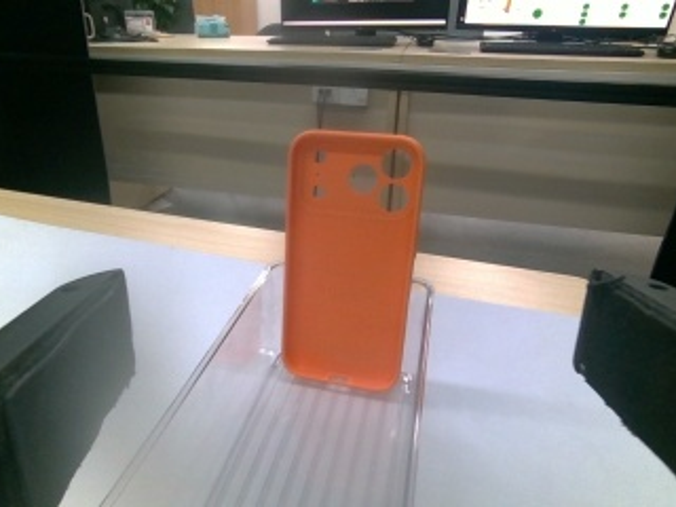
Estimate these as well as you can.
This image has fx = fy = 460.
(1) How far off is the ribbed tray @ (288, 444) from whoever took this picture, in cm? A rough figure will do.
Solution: It's 26 cm away.
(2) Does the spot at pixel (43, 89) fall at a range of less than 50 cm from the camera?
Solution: no
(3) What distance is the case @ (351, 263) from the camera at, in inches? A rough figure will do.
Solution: Approximately 11 in.
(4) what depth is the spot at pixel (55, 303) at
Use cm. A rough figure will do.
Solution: 7 cm.
